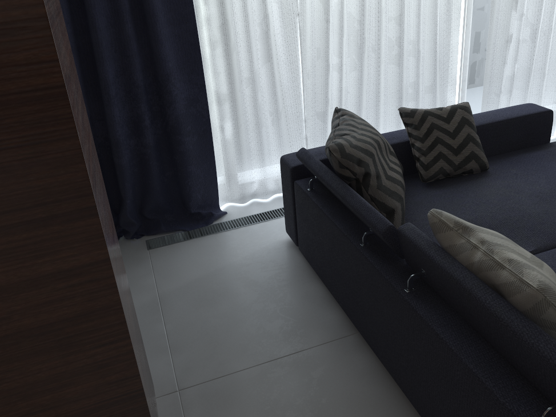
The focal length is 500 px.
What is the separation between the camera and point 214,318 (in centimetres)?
230

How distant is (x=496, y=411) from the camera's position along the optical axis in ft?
4.32

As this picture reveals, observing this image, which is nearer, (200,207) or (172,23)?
(172,23)

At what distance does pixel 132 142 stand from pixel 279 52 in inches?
38.8

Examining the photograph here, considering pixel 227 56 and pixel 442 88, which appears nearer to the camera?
pixel 227 56

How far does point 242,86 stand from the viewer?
291 centimetres

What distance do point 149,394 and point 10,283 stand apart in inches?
25.4

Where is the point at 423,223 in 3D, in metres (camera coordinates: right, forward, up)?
(0.64, 2.25, -0.06)

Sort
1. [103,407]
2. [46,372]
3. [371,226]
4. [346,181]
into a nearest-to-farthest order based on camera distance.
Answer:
[46,372]
[103,407]
[371,226]
[346,181]

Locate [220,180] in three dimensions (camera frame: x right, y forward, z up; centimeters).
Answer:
(-36, 313, 18)

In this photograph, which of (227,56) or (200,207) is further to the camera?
(200,207)

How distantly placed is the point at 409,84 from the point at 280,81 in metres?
0.91

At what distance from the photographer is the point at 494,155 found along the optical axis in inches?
113

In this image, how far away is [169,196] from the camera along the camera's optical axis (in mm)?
3012

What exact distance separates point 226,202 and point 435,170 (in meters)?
1.33

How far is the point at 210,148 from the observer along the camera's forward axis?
9.63ft

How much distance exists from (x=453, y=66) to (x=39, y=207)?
9.62 ft

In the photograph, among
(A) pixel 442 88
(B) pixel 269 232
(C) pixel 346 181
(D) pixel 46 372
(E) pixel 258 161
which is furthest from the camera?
(A) pixel 442 88

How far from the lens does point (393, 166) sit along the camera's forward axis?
7.46 ft

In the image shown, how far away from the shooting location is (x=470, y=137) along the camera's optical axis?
2585mm

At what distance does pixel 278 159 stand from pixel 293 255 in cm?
73

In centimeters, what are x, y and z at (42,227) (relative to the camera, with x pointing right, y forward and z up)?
(-52, 111, -4)

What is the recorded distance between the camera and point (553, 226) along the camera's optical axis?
7.06ft
